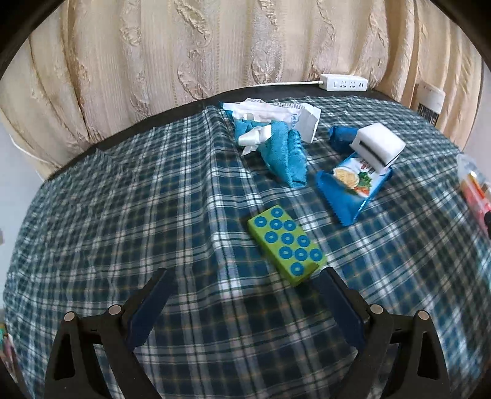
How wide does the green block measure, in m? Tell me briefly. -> About 0.032 metres.
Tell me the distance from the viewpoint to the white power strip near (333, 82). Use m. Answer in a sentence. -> Its depth is about 0.367 metres.
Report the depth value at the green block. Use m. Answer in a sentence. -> Its depth is about 0.121 metres.
